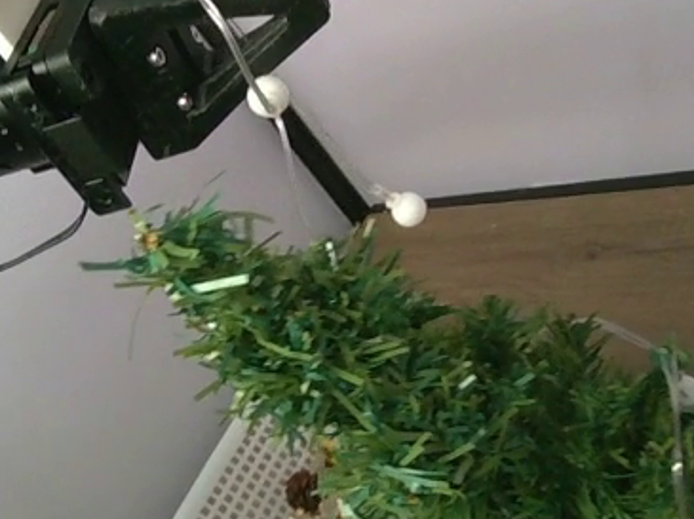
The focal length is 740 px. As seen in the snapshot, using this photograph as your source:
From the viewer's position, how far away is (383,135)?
997 millimetres

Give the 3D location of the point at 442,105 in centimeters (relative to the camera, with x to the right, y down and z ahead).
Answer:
(11.7, -19.0, 89.9)

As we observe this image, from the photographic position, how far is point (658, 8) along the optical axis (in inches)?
26.17

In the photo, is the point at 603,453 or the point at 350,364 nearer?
the point at 350,364

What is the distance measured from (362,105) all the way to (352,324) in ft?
2.578

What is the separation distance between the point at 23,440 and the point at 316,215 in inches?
19.65

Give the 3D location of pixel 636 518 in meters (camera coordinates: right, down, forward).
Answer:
(0.103, 0.092, 0.273)

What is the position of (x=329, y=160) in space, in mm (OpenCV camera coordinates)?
(-25, -147, 1093)

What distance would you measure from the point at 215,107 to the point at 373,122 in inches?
28.54

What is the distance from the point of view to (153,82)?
0.263 meters

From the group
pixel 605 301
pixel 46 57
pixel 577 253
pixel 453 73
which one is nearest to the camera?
pixel 46 57

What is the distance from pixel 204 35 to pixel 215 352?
13.2cm

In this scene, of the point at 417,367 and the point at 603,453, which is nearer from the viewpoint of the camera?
the point at 417,367

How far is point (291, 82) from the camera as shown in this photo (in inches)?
39.29

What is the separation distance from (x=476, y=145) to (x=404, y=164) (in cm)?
13.1

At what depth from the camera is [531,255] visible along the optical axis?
0.831 m

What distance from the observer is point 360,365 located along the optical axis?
212 mm

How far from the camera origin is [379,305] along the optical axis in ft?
0.736

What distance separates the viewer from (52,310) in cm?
82.9

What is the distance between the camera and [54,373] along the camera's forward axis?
0.831 metres

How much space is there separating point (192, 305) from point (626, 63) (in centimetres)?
67.1

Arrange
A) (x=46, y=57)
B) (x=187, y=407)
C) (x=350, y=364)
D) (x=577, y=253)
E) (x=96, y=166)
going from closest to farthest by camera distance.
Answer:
(x=350, y=364) < (x=46, y=57) < (x=96, y=166) < (x=577, y=253) < (x=187, y=407)

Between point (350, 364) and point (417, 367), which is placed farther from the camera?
point (417, 367)
